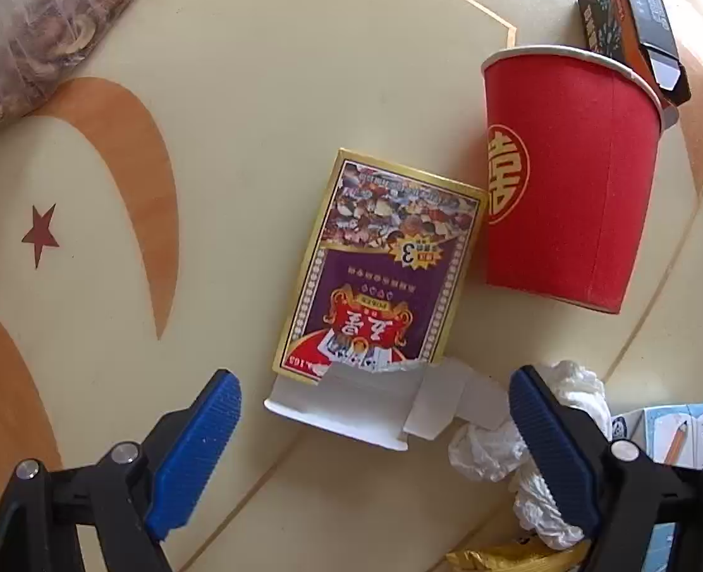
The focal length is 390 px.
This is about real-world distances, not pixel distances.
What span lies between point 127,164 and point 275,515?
0.19 m

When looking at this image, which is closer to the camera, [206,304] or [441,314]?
[441,314]

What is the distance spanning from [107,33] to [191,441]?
0.795ft

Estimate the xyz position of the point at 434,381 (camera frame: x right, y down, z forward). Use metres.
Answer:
(0.033, 0.039, 0.153)

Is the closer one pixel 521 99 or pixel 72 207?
pixel 521 99

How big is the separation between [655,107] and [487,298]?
10.6 cm

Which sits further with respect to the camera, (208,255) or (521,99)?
(208,255)

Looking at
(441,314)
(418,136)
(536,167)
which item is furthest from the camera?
(418,136)

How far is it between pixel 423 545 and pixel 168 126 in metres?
0.24

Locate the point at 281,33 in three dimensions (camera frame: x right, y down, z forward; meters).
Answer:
(-0.037, -0.124, 0.162)

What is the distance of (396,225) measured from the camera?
0.14m

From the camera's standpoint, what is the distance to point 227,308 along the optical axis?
16.6 cm

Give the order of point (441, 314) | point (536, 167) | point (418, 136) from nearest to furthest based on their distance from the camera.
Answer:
point (536, 167) < point (441, 314) < point (418, 136)

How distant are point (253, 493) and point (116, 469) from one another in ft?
0.38

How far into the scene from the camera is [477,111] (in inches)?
6.13

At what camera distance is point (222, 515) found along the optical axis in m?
0.17

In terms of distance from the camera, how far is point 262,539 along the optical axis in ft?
0.55

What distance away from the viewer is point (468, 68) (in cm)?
15.5

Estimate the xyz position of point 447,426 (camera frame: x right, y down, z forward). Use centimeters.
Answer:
(4.1, 6.2, 15.9)

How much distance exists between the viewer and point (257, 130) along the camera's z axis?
163 millimetres

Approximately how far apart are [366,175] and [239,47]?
104 mm

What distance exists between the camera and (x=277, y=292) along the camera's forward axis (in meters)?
0.16

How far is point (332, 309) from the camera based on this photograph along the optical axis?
14.0 cm
